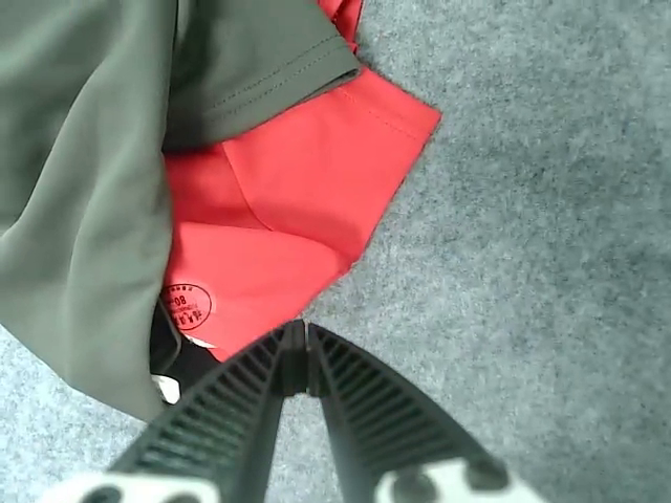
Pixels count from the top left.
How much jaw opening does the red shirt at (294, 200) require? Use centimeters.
8.2 centimeters
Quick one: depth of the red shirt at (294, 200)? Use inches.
9.3 inches
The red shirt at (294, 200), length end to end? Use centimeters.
15.2 centimeters
